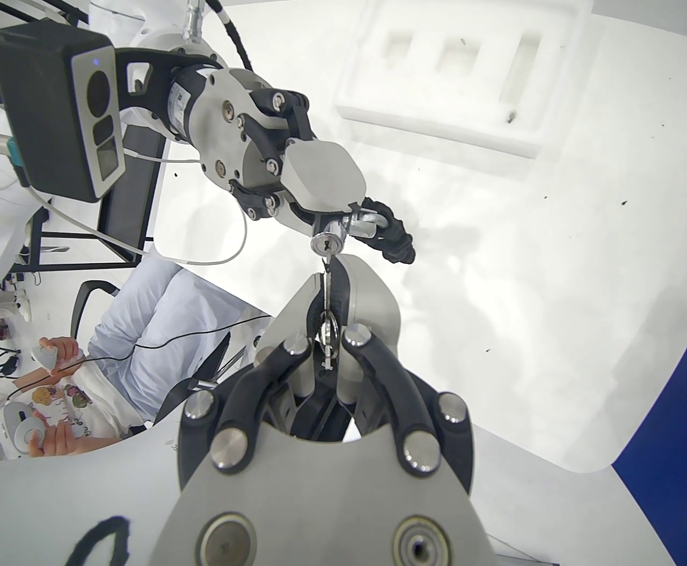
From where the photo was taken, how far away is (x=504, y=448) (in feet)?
2.918

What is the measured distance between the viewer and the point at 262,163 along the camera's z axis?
0.182 metres

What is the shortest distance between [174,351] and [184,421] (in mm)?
818

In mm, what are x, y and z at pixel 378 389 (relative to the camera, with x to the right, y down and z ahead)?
(11, 35, 73)

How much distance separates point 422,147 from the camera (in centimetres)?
39.5

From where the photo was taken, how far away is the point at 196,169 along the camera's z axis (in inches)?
22.96

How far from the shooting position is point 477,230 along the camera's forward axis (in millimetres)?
370

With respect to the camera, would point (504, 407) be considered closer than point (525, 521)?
Yes

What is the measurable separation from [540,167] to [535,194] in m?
0.037

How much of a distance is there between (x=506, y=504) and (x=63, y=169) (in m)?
1.439

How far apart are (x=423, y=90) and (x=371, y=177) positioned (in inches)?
5.61

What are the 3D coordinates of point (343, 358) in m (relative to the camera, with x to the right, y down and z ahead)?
(0.002, 0.029, 0.084)

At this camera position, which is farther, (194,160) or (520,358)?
(194,160)

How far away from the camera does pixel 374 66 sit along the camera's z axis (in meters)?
0.385

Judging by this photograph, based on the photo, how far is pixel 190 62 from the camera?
17.8cm

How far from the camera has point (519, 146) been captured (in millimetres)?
324

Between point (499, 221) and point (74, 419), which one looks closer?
point (499, 221)
